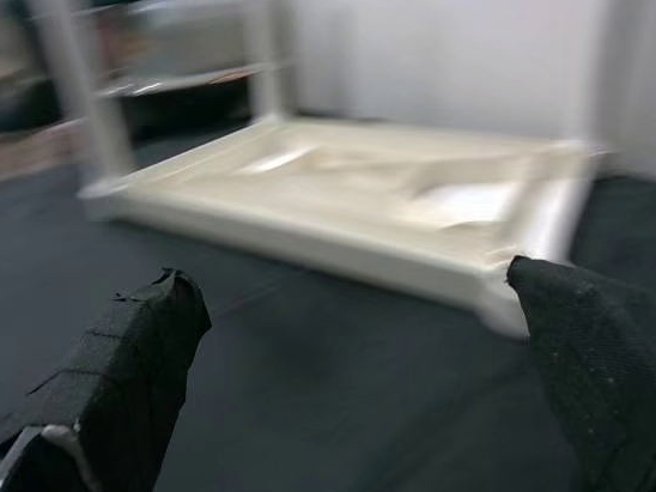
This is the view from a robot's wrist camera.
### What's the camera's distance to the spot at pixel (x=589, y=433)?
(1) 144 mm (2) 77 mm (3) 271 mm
2

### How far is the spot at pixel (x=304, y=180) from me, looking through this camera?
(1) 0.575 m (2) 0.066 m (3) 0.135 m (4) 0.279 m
1

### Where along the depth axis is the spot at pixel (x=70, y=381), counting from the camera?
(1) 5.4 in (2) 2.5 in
2

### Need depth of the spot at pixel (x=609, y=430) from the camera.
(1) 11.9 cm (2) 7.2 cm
2

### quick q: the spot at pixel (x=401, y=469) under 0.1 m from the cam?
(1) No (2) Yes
1

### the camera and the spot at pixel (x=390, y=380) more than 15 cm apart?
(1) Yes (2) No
1

